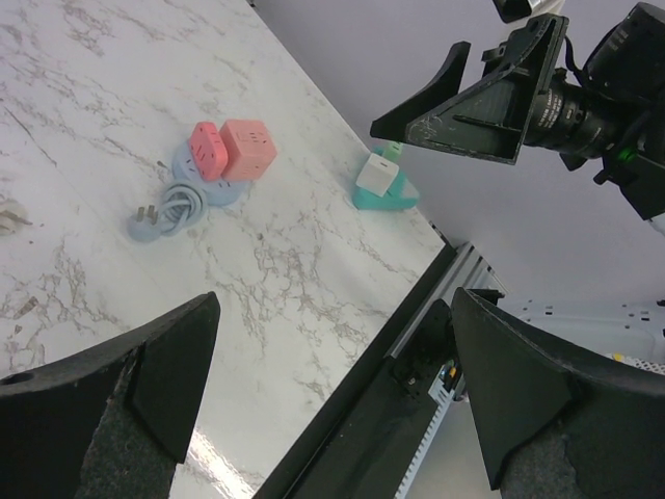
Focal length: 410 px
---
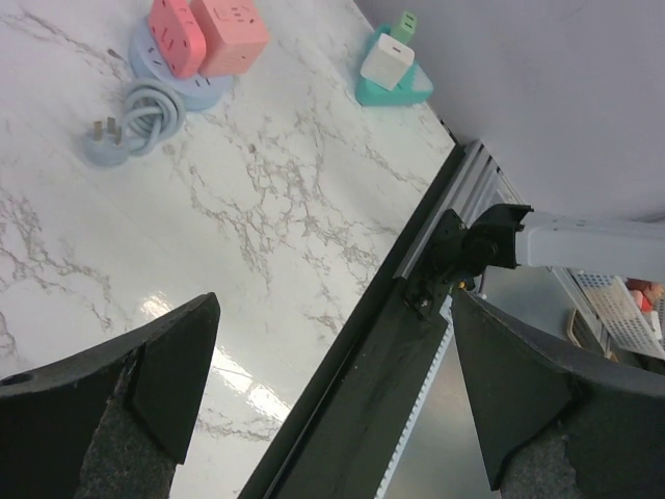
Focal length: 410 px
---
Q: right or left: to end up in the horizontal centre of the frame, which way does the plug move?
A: right
